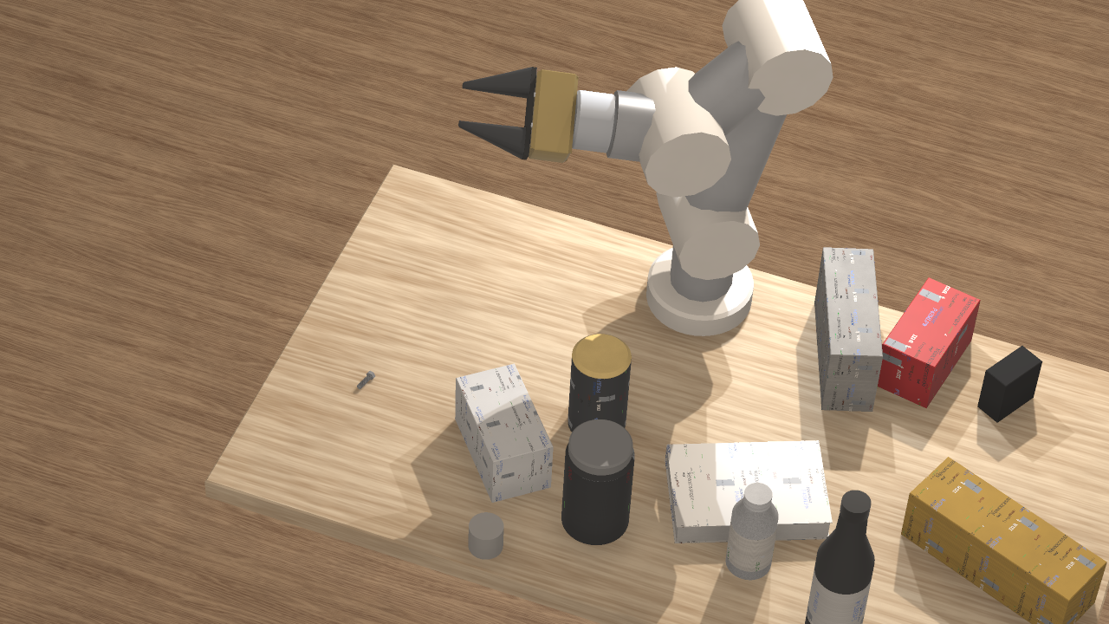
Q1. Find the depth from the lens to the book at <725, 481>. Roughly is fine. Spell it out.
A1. three hundred six centimetres

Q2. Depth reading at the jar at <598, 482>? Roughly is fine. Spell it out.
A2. two hundred ninety-four centimetres

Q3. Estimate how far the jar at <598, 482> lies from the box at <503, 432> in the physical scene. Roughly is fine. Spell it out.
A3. fifteen centimetres

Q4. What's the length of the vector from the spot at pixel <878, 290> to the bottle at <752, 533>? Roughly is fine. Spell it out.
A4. one hundred thirty-three centimetres

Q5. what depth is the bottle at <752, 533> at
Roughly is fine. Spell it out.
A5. two hundred ninety-four centimetres

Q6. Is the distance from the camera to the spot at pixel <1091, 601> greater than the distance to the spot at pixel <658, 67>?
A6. no

